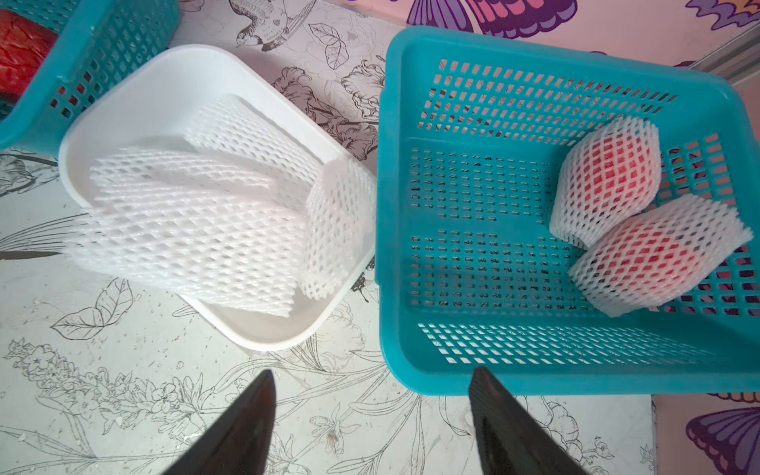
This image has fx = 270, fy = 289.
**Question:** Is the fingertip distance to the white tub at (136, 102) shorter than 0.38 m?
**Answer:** yes

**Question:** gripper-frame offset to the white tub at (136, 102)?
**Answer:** left by 0.202 m, up by 0.079 m, forward by 0.183 m

